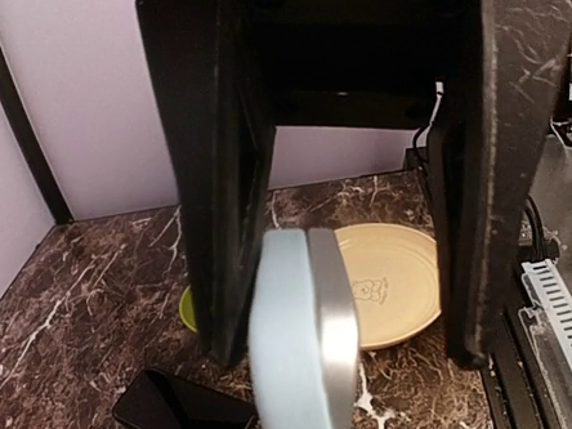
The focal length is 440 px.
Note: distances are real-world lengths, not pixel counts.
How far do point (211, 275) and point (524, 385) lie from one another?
380 millimetres

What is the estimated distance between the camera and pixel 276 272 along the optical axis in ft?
0.255

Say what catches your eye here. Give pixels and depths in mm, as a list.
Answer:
- black phone (186, 418): 391 mm
- light blue phone case (289, 381): 65 mm
- silver-edged phone (338, 343): 72 mm

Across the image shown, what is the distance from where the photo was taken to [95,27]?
67.9cm

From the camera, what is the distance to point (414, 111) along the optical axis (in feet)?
0.418

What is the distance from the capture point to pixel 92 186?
2.832 feet

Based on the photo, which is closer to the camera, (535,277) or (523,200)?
(523,200)

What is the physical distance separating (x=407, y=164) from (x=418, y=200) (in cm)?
15.4

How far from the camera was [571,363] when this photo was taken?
34.4 centimetres

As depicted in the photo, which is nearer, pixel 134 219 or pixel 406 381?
pixel 406 381

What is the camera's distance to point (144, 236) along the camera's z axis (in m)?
0.709

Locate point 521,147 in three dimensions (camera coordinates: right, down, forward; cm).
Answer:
(4.3, -1.2, 7.3)

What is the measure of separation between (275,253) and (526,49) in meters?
0.062

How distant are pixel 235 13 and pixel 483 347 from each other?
85mm

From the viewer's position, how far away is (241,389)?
423 millimetres

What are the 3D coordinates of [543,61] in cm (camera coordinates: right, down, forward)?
(4.9, -3.0, 7.2)

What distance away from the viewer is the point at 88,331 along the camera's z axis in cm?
53.9

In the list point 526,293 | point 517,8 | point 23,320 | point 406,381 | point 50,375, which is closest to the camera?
point 517,8
